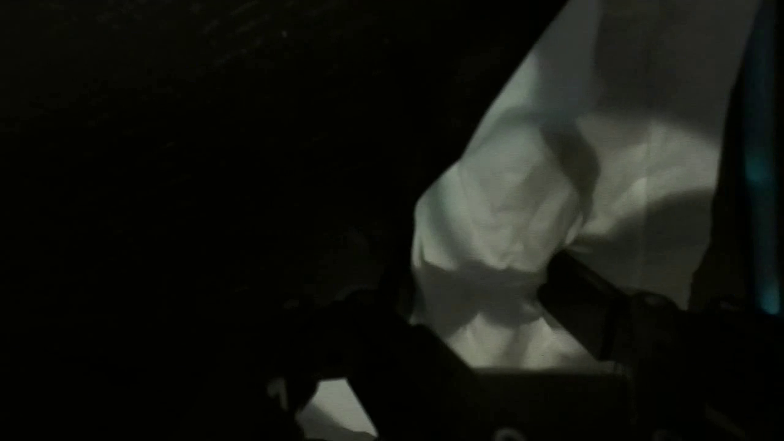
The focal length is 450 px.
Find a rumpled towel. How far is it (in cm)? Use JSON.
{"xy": [514, 215], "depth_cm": 13.3}
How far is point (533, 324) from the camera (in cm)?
16.0
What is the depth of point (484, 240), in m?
0.14
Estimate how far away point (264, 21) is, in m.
0.11
